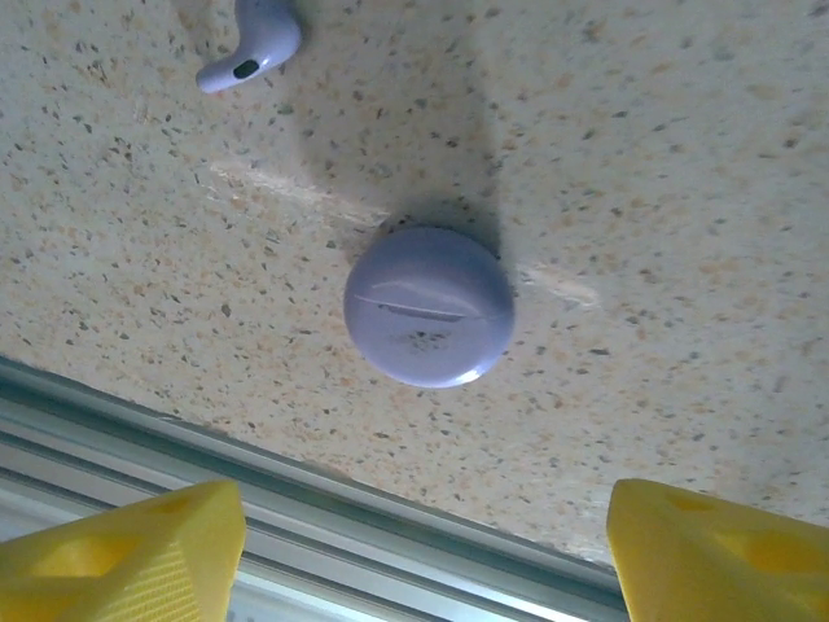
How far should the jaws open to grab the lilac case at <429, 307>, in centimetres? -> Width-wise, the lilac case at <429, 307> comes in at 4.7 centimetres.
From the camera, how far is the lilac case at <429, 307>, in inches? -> Along the camera's viewing axis, the lilac case at <429, 307> is 5.3 inches out.
